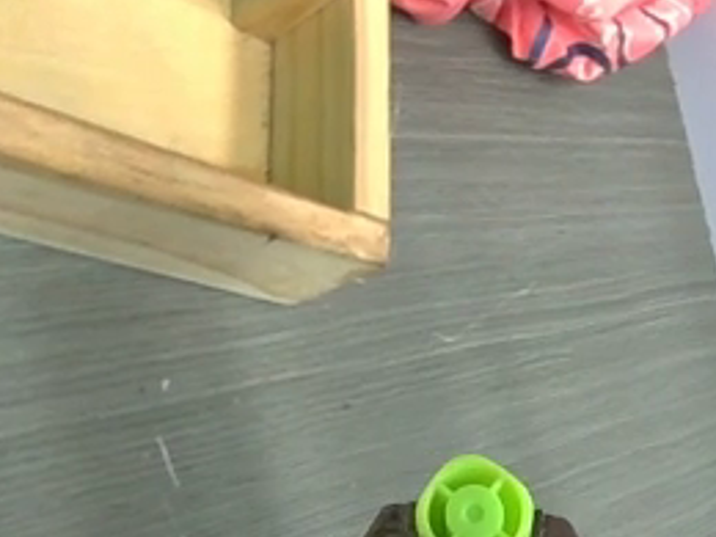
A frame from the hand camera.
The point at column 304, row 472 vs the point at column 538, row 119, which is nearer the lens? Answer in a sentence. Depth-wise, of the point at column 304, row 472 and the point at column 538, row 119, the nearer is the point at column 304, row 472.
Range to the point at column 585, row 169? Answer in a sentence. In camera coordinates, the point at column 585, row 169 has a depth of 53.8 centimetres.
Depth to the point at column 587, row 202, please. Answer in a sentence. Along the camera's viewing axis, the point at column 587, row 202 is 53.1 centimetres out.
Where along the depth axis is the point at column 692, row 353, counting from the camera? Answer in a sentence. The point at column 692, row 353 is at a depth of 56.3 centimetres.
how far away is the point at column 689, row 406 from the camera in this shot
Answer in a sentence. Along the camera's viewing axis, the point at column 689, row 406 is 54.8 centimetres out.
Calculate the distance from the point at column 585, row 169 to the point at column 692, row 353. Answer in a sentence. A string stretched from the point at column 585, row 169 to the point at column 692, row 353 would measure 11.7 centimetres.
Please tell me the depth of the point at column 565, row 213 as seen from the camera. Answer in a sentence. The range from the camera to the point at column 565, row 213 is 51.6 centimetres.
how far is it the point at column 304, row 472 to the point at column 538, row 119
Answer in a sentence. The real-world distance between the point at column 304, row 472 and the point at column 538, row 119 is approximately 22.9 centimetres.
